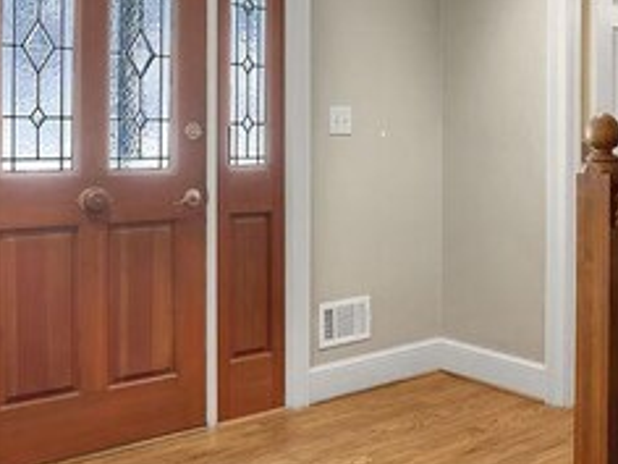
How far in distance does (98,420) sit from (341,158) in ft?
4.78

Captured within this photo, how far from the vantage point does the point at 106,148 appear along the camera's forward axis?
2769 mm

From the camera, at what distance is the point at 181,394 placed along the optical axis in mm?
3066

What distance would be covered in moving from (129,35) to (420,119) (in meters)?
1.52

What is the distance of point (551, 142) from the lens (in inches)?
130

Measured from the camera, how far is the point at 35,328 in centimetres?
271

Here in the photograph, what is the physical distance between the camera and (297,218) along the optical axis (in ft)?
10.9

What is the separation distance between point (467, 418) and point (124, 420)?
1.36 meters

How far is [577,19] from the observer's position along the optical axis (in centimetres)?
322

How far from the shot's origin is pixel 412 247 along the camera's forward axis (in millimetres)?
3749

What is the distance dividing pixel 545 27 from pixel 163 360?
209 cm

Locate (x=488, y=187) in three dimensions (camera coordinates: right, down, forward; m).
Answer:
(0.84, -0.21, 3.60)

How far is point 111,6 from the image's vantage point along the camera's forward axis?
2.72 meters

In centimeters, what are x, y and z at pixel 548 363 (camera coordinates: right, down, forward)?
(104, 55, 339)

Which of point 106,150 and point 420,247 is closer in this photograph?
point 106,150

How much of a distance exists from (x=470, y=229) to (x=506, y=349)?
575 millimetres

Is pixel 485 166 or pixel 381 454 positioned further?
pixel 485 166

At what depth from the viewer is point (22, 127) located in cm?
261

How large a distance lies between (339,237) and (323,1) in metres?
1.03

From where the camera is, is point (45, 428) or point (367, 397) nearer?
point (45, 428)

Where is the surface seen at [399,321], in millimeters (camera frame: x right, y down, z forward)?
(431, 409, 3725)
